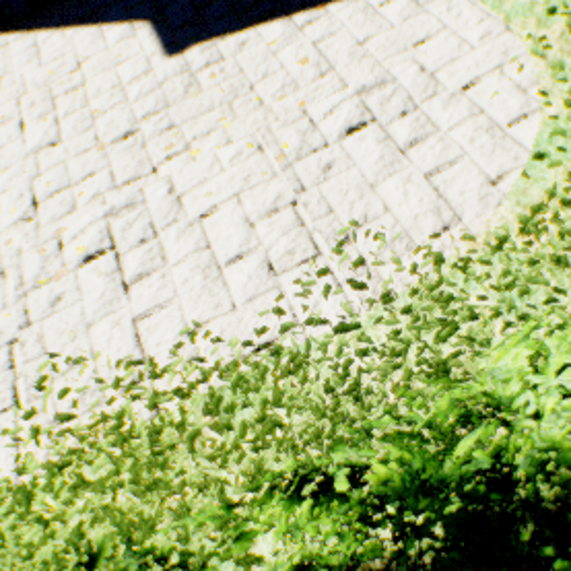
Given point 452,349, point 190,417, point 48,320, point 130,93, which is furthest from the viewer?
point 130,93

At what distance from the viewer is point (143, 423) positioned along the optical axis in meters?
4.48

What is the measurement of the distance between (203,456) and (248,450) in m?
0.29

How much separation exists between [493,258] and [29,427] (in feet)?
11.4

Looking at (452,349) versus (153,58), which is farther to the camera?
(153,58)

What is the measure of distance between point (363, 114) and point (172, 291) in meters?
2.33

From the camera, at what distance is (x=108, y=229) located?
6027mm

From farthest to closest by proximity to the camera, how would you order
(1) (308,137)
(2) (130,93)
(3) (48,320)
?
1. (2) (130,93)
2. (1) (308,137)
3. (3) (48,320)

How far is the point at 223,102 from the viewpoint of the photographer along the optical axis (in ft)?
22.2

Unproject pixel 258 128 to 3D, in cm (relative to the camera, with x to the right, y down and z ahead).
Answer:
(-22, -143, 630)

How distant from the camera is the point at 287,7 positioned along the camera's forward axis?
25.0ft

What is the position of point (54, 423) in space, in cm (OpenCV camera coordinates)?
(-162, 100, 477)

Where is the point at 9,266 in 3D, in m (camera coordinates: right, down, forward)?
(-2.42, -0.14, 6.13)

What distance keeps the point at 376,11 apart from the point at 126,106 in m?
2.78

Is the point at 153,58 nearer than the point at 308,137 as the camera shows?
No

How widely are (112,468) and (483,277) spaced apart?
2.73m

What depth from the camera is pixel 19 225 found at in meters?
6.50

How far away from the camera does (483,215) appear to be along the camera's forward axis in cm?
474

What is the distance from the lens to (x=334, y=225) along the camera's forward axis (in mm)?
5160

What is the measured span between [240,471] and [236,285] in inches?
61.9

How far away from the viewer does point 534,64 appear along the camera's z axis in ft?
18.5

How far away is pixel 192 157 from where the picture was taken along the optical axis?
6.33 metres
